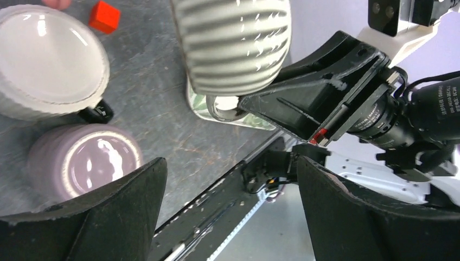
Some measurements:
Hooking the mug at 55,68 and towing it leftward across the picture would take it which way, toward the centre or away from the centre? away from the centre
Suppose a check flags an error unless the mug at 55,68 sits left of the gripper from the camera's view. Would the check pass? yes
